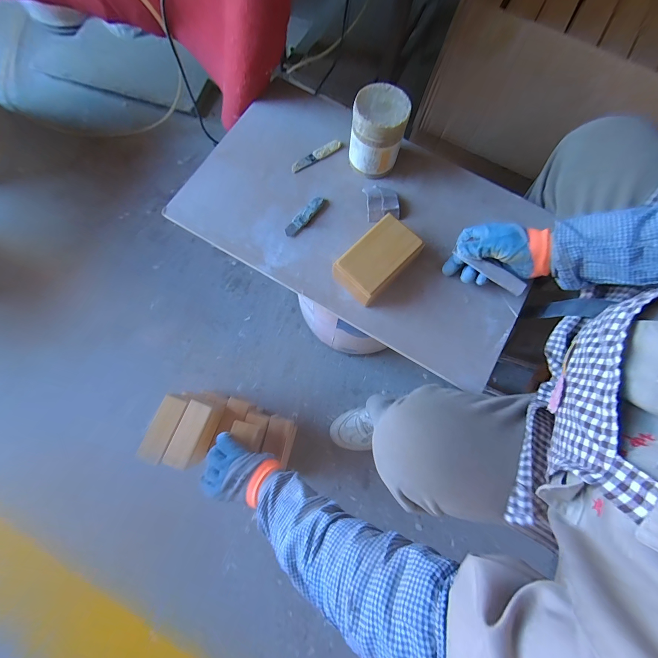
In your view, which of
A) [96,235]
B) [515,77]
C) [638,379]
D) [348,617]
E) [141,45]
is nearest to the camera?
[638,379]

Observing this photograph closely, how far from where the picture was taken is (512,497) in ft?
1.033

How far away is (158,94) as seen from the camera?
1019 millimetres

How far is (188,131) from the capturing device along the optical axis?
39.75 inches

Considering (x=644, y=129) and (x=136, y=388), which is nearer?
(x=644, y=129)

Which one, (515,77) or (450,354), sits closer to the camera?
(450,354)

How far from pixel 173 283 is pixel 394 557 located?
2.893 feet

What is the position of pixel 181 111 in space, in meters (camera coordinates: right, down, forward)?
(-0.506, -0.743, 1.008)

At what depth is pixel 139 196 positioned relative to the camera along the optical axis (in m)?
0.945

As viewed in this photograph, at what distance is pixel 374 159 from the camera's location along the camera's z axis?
0.484 meters

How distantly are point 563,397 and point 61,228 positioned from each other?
4.386 ft

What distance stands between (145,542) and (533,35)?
1.308 meters

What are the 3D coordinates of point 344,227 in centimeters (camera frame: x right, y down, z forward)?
(2.6, -17.4, 50.5)

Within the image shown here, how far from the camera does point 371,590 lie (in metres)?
0.274

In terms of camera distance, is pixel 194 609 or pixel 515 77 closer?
pixel 515 77

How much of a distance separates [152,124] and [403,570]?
1.367 m

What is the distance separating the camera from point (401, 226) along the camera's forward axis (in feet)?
1.470

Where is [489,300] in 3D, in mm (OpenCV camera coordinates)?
(261, -46, 479)

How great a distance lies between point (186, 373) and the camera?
82.6 centimetres

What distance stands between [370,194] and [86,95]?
1251 mm

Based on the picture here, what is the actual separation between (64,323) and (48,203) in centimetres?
39.4

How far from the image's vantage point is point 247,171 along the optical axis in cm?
52.6

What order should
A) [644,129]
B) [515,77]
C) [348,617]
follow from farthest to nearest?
[515,77]
[644,129]
[348,617]
